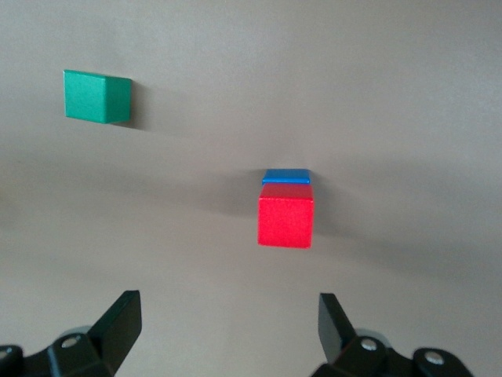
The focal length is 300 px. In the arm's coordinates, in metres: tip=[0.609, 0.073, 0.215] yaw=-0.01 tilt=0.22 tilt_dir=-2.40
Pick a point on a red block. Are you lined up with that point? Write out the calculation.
Red block: pixel (285, 222)
Spot straight below the gripper: (260, 220)
Offset right in the image: about 0.024 m
Offset up in the image: about -0.001 m
Image right, in the arm's axes = (cos(yaw), sin(yaw)) = (cos(-0.01), sin(-0.01)) = (1.000, -0.010)
Image up, in the arm's axes = (-sin(yaw), cos(yaw)) = (0.010, 1.000)
Move = offset right * image right + offset up * image up = 0.024 * (1.000, -0.010) + (-0.001) * (0.010, 1.000) = (0.024, -0.001) m
Target = tip + move = (0.609, 0.073) + (0.024, -0.001) = (0.633, 0.072) m
Length of the move = sqrt(0.024^2 + (-0.001)^2) = 0.024 m
Lined up (within 0.02 m)? 0.024 >= 0.02, so no
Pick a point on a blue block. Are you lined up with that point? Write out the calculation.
Blue block: pixel (285, 177)
Spot straight below the gripper: (260, 220)
Offset right in the image: about 0.021 m
Offset up in the image: about 0.028 m
Image right, in the arm's axes = (cos(yaw), sin(yaw)) = (cos(-0.01), sin(-0.01)) = (1.000, -0.010)
Image up, in the arm's axes = (-sin(yaw), cos(yaw)) = (0.010, 1.000)
Move = offset right * image right + offset up * image up = 0.021 * (1.000, -0.010) + 0.028 * (0.010, 1.000) = (0.021, 0.028) m
Target = tip + move = (0.609, 0.073) + (0.021, 0.028) = (0.630, 0.101) m
Length of the move = sqrt(0.021^2 + 0.028^2) = 0.035 m
Lined up (within 0.02 m)? 0.035 >= 0.02, so no
